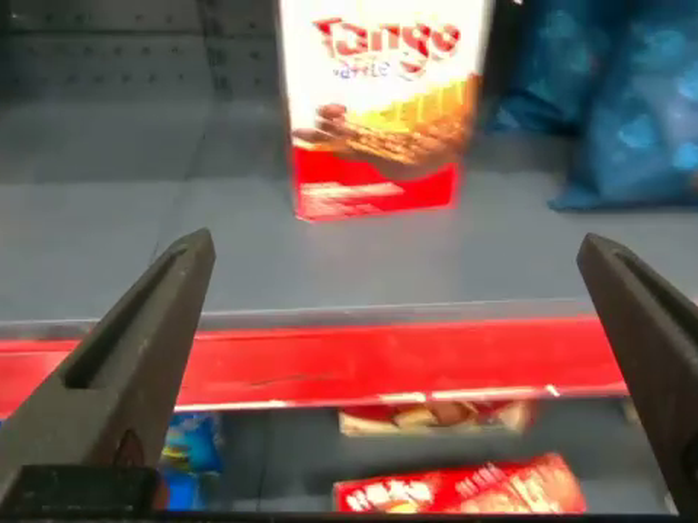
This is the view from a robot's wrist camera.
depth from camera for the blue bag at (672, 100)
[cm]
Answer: 28.9 centimetres.
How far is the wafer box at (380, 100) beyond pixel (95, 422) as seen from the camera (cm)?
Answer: 22.6 centimetres.
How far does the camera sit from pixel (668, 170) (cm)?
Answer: 29.8 centimetres.
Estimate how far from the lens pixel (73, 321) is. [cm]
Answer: 26.6 centimetres.
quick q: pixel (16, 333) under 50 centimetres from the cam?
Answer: Yep.
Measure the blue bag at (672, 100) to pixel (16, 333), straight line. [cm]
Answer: 41.1 centimetres.
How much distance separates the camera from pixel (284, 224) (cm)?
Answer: 32.6 centimetres.
